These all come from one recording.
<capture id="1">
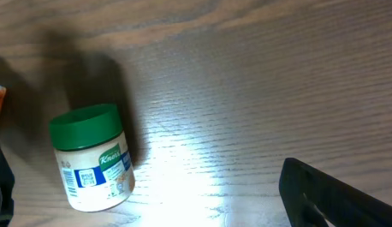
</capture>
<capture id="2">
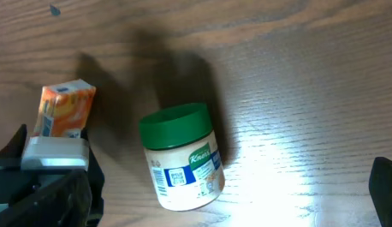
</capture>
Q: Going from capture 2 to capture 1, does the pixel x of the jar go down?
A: yes
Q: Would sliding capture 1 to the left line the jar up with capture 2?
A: no
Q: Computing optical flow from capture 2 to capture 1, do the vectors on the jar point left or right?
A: left
